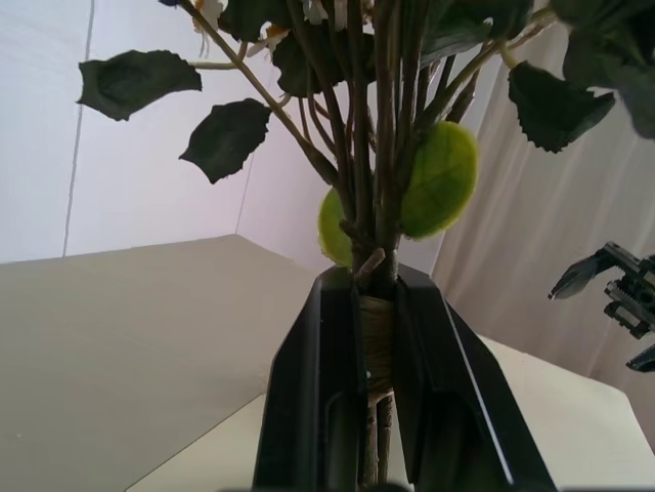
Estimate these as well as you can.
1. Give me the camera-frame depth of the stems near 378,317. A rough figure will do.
About 9 cm.
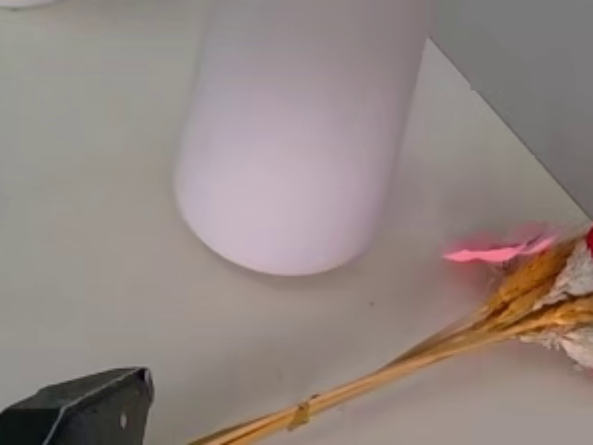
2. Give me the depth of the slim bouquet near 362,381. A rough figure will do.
About 26 cm.
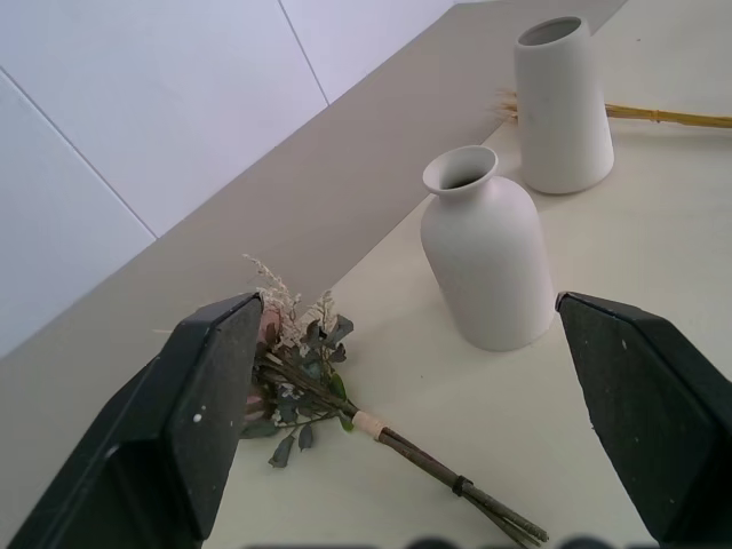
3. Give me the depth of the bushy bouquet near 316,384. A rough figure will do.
About 35 cm.
